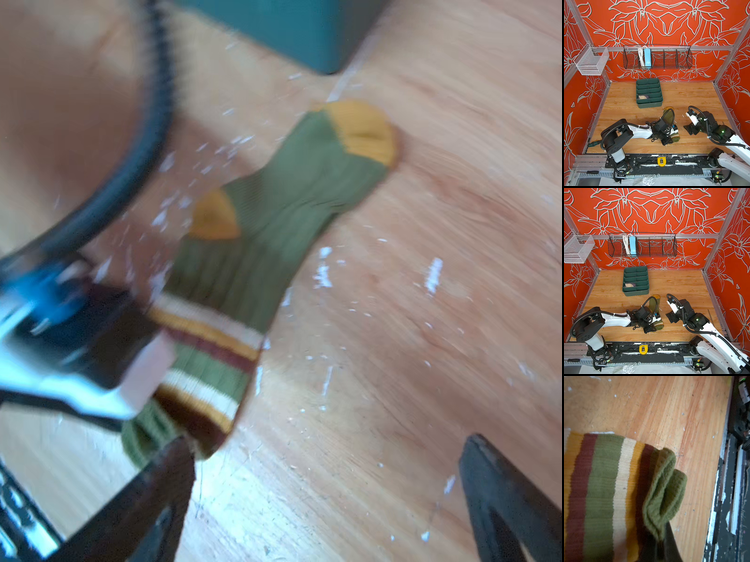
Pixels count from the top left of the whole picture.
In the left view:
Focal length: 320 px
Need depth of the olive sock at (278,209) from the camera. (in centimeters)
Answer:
Roughly 26.5 cm.
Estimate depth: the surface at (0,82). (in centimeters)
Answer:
Roughly 35.6 cm.
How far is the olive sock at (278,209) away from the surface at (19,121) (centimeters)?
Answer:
Roughly 27.1 cm.
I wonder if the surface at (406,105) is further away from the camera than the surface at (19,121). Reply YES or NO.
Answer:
NO.
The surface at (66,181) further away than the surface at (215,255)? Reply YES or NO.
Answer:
YES.
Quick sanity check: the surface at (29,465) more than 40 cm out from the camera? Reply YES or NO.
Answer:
NO.
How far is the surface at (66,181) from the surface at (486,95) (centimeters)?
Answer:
Roughly 40.1 cm.
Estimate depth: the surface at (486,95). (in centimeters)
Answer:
Roughly 27.9 cm.
